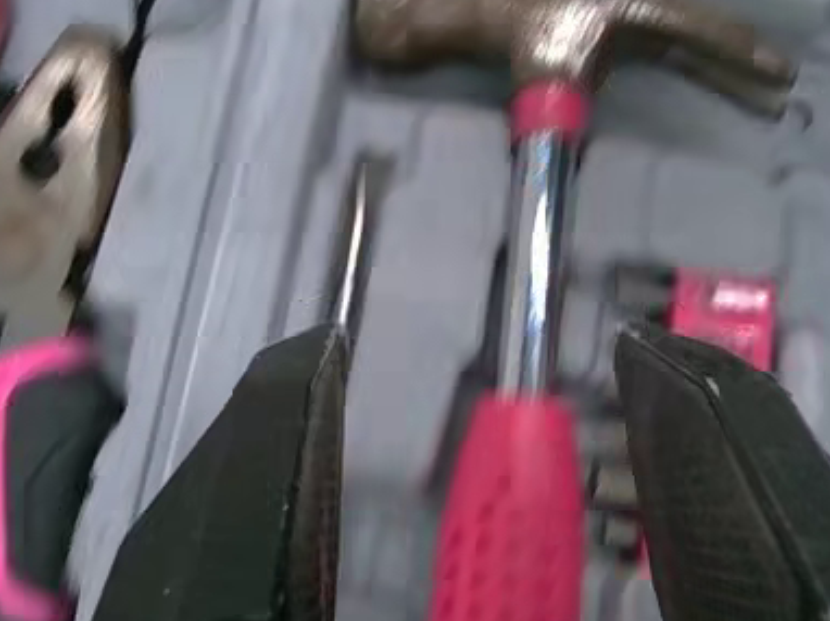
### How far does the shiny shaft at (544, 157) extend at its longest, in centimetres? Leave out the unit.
4.4

